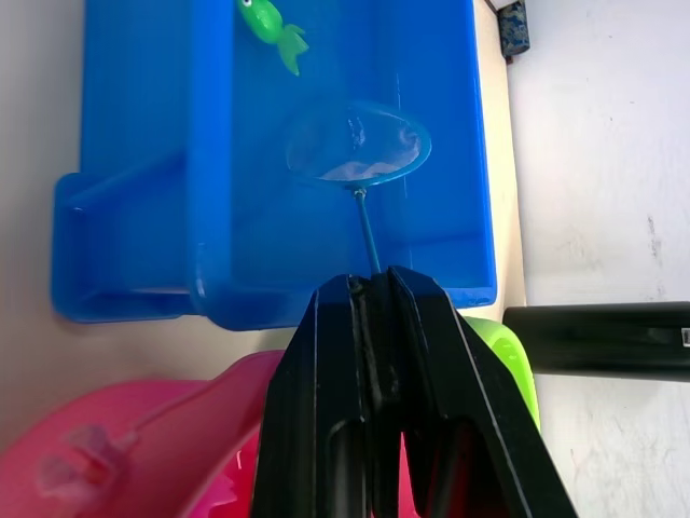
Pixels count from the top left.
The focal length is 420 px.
From where this photo was taken, how far away is point (x=153, y=331)? -> About 6.2 in.
Kindly provide the distance between point (x=37, y=259) and point (x=566, y=192). -> About 25.1 in.
the depth at point (x=566, y=192)? -> About 23.8 in.
Estimate the distance between the camera and point (x=578, y=21). -> About 23.5 in.
depth from camera for point (x=224, y=316) -> About 3.7 in.
What's the z-distance of point (x=37, y=259) from the camera? -> About 5.2 in.
Of point (x=445, y=29) and point (x=42, y=18), is the latter farther from the camera? Write 1 for yes and 0 for no. -> 0
